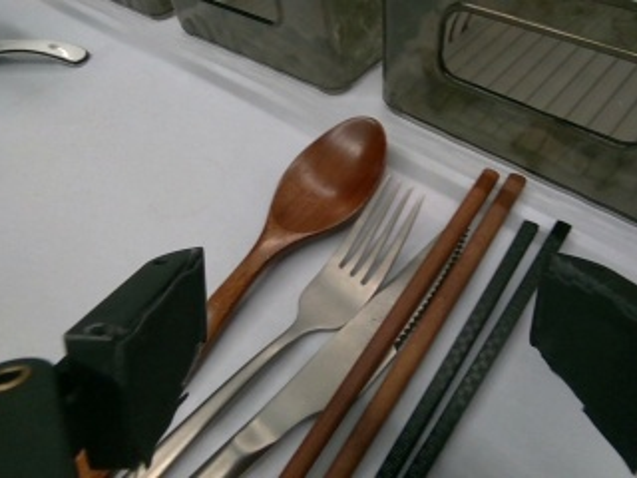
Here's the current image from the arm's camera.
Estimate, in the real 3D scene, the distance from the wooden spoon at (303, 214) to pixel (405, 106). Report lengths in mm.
81
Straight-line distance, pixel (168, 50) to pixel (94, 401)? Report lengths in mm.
287
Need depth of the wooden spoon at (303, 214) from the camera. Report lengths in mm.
176
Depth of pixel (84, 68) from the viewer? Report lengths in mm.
298
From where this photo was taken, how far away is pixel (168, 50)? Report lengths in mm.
295
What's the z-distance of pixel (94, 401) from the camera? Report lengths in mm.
62
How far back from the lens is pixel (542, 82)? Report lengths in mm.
207
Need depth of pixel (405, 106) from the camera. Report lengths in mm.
211
